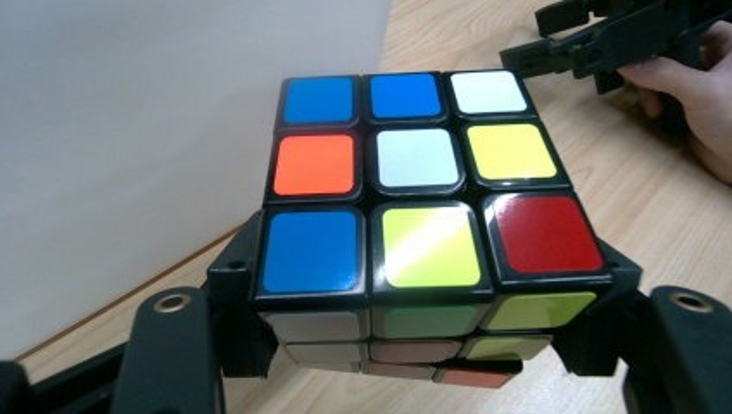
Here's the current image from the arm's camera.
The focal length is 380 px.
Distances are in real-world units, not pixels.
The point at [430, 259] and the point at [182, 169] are 11 centimetres apart.
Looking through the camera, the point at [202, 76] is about 12 centimetres away.
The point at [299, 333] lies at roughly 7 centimetres from the camera.
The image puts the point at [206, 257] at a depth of 20 centimetres.
